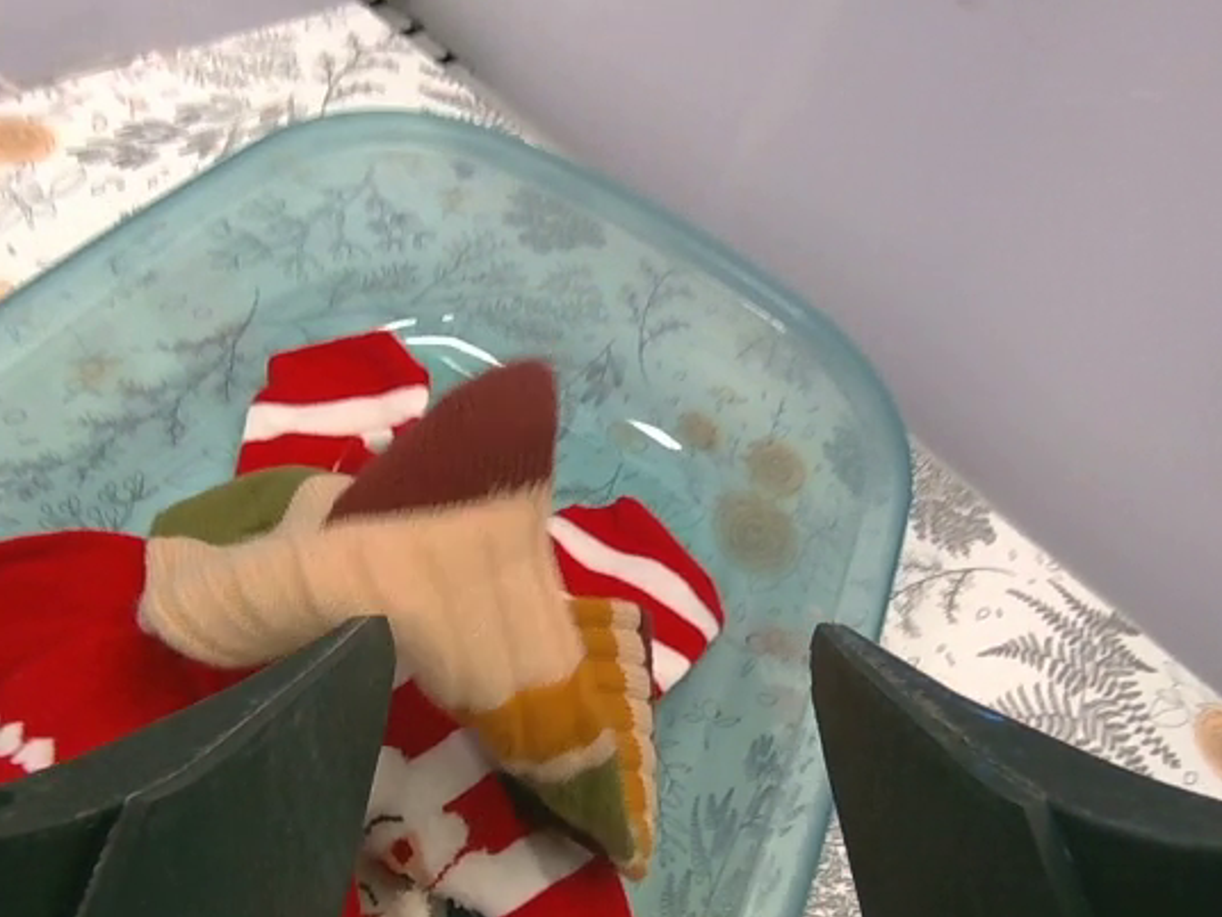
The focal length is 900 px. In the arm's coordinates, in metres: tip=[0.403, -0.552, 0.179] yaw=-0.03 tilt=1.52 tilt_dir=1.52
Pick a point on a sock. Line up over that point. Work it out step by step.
Sock: at (333, 402)
Spot straight below the gripper: (549, 718)
Error right in the image ≈ -0.059 m
Error up in the image ≈ 0.139 m
Image right, in the arm's axes = (cos(yaw), sin(yaw)) = (cos(-0.03), sin(-0.03)) = (1.000, -0.030)
Image up, in the arm's axes = (-sin(yaw), cos(yaw)) = (0.030, 1.000)
Move = error right · image right + error up · image up = -0.059 · (1.000, -0.030) + 0.139 · (0.030, 1.000) = (-0.055, 0.141) m
Target = tip + move = (0.403, -0.552) + (-0.055, 0.141) = (0.348, -0.411) m
Length of the move = √((-0.055)² + 0.141²) = 0.151 m
Lined up to begin with (within 0.02 m)? 0.151 ≥ 0.02, so no
